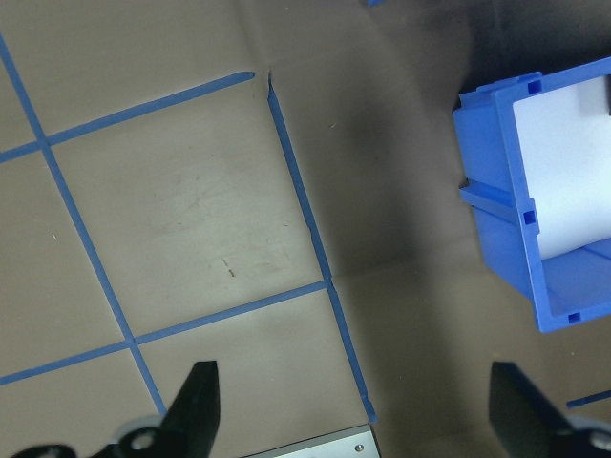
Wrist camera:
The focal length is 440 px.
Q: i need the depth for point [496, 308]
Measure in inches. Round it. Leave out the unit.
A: 20
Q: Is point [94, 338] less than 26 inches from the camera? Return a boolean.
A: True
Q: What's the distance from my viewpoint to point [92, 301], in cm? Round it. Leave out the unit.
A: 50
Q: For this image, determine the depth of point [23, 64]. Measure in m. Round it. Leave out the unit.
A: 0.44
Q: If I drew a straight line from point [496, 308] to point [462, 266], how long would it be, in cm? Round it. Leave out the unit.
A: 7
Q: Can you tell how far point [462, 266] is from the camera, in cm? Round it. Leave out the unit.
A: 50
